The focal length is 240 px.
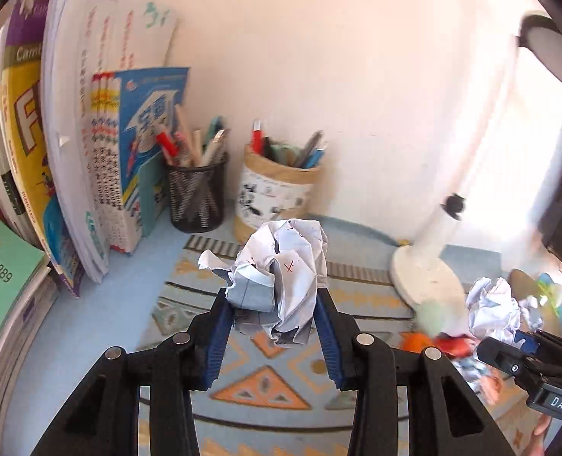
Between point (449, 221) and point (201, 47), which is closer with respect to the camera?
point (201, 47)

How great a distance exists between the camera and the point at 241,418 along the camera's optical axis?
5.44 inches

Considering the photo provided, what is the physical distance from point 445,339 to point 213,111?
0.428m

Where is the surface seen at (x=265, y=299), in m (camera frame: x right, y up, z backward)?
(-0.006, -0.031, -0.098)

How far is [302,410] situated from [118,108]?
0.310 m

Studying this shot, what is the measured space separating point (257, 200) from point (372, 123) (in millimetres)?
202

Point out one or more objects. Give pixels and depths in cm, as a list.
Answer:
- cork pen holder [274, 193]: 26.8 cm

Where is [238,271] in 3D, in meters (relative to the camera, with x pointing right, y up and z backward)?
(-0.018, -0.018, -0.098)

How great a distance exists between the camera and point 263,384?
0.168m

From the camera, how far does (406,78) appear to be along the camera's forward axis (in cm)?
25.3

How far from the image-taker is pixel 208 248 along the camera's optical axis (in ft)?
0.928

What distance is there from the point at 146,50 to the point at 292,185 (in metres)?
0.257

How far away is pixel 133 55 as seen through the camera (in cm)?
17.4

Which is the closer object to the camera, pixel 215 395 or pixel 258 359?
pixel 215 395

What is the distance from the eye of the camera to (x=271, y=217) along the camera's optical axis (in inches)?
11.21

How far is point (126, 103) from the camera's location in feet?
0.542

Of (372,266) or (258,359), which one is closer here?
(258,359)

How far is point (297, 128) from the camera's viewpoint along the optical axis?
0.314 metres
